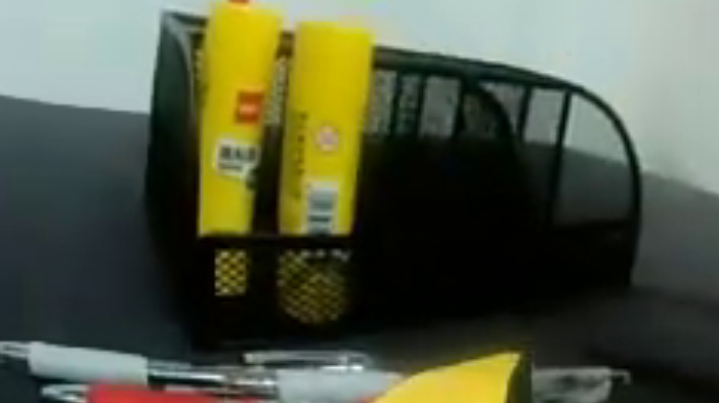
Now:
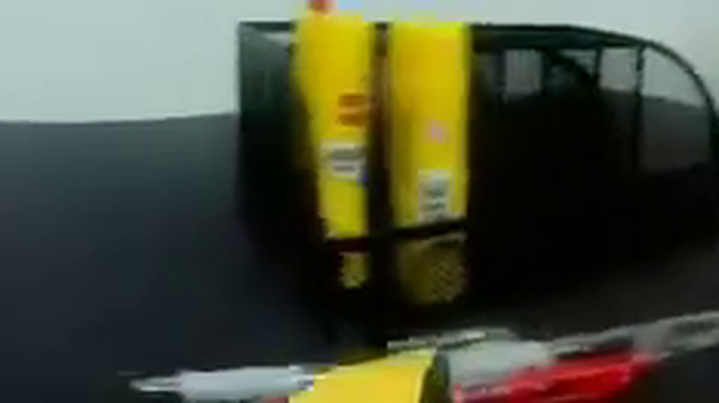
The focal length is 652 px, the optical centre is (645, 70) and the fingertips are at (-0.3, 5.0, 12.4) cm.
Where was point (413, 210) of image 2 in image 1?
[297, 221]
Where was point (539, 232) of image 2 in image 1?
[432, 262]
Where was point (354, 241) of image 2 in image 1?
[234, 245]
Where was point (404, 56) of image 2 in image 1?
[307, 58]
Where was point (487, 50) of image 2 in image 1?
[409, 72]
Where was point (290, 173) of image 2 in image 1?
[182, 168]
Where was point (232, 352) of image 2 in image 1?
[97, 337]
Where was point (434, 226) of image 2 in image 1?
[317, 239]
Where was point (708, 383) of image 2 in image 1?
out of view
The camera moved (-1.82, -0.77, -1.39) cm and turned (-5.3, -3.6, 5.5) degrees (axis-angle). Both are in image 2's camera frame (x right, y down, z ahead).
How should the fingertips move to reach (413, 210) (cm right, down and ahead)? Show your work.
In image 1: (297, 221)
Lens distortion: too large to triangulate
Depth ≈ 22.6 cm
Right of the camera ≈ -8.6 cm
Down from the camera ≈ 5.2 cm
From the fingertips = (right, down, depth) − fingertips = (-8.6, 5.2, 22.6) − (-0.3, 5.0, 12.4) = (-8.3, 0.2, 10.2) cm
Between the fingers? no
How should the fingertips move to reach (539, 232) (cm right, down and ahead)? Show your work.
In image 1: (432, 262)
Lens distortion: too large to triangulate
Depth ≈ 27.8 cm
Right of the camera ≈ -4.7 cm
Down from the camera ≈ 7.1 cm
From the fingertips = (right, down, depth) − fingertips = (-4.7, 7.1, 27.8) − (-0.3, 5.0, 12.4) = (-4.4, 2.1, 15.4) cm
Between the fingers? no
